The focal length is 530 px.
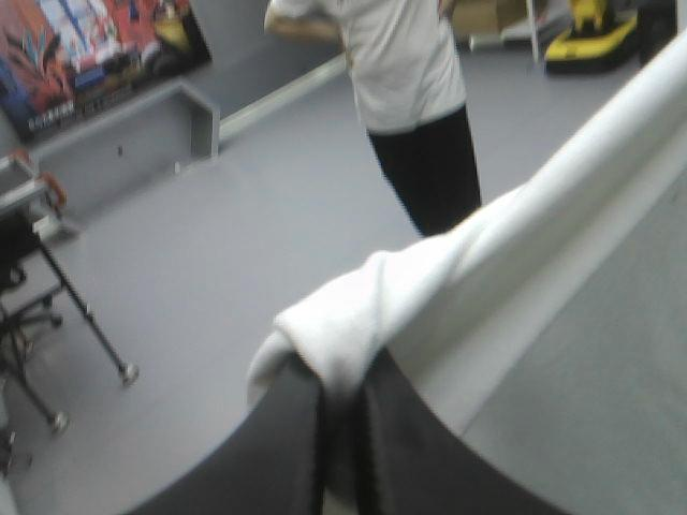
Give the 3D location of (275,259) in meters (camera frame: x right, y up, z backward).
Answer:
(-0.389, -0.172, -3.246)

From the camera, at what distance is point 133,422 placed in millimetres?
2540

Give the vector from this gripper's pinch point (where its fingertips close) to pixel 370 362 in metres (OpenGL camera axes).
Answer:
(0.004, 0.007, 0.021)

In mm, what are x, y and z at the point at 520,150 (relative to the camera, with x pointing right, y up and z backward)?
(1046, 465, -3079)

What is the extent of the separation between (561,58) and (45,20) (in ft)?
11.832

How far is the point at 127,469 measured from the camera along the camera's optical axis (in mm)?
2303

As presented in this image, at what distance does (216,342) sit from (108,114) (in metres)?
2.428

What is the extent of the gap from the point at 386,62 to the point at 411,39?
0.079 meters

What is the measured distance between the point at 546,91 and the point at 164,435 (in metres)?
3.075

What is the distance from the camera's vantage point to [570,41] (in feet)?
11.620

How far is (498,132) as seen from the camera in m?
3.356

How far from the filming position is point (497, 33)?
13.623 feet

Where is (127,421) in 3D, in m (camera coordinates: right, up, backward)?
(-1.012, -0.912, -2.564)

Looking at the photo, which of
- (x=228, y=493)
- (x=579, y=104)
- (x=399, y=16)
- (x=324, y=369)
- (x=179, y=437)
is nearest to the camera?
(x=228, y=493)

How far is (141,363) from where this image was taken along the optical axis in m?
2.895

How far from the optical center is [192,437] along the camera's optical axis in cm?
231.1

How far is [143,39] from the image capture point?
13.869 ft

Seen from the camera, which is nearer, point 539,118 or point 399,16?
point 399,16

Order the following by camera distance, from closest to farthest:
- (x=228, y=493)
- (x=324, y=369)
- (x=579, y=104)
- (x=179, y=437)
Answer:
(x=228, y=493) < (x=324, y=369) < (x=179, y=437) < (x=579, y=104)

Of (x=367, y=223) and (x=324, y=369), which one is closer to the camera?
(x=324, y=369)

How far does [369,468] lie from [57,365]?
3637 mm

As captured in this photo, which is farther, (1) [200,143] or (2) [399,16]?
(1) [200,143]

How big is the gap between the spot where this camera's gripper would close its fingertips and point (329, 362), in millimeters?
27

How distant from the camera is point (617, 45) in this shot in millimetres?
3282

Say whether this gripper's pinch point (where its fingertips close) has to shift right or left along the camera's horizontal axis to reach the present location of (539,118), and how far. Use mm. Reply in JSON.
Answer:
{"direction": "right", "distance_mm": 1238}

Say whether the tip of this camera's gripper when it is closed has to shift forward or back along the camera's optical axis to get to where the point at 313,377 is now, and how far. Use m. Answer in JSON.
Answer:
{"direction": "back", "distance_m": 0.026}

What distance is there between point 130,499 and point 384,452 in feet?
8.145
